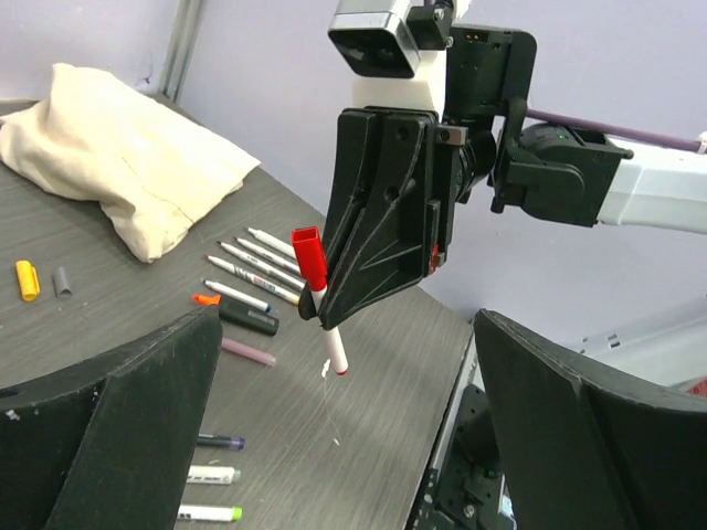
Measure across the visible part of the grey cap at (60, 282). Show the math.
Actual size ≈ 2.8 cm
Endpoints: (57, 269), (65, 297)
Size in the image = √((65 - 57)² + (297 - 269)²) = 29 px
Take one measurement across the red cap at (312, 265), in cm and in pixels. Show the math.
Actual size ≈ 3.4 cm
Endpoints: (302, 229), (320, 290)
Size in the image = √((320 - 302)² + (290 - 229)²) = 64 px
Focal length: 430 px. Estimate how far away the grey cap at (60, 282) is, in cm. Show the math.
Depth = focal length × actual size / size in the image = 430 × 2.8 / 29 = 41.5 cm
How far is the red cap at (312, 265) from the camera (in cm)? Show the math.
Depth = focal length × actual size / size in the image = 430 × 3.4 / 64 = 22.8 cm
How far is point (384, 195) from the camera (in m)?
0.239
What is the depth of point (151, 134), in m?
0.600
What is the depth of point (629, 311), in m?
0.686
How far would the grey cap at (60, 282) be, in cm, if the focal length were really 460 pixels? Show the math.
Depth = focal length × actual size / size in the image = 460 × 2.8 / 29 = 44.4 cm
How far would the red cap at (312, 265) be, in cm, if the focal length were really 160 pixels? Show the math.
Depth = focal length × actual size / size in the image = 160 × 3.4 / 64 = 8.5 cm
